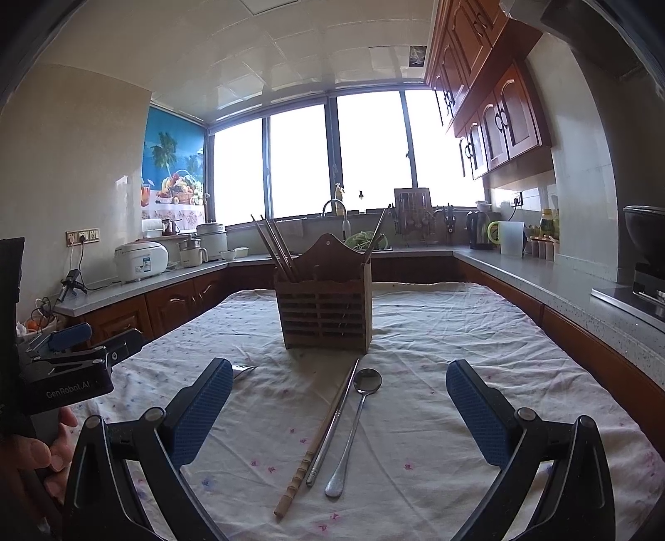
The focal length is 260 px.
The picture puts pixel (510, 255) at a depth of 95 centimetres.
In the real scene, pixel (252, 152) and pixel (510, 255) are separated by 236 centimetres, point to point.
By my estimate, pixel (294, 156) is 214 centimetres from the camera.
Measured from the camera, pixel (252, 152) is 219 centimetres away.
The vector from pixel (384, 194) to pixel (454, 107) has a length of 97 centimetres.
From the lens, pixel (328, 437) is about 21 centimetres away.
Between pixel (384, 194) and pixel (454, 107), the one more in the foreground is pixel (454, 107).
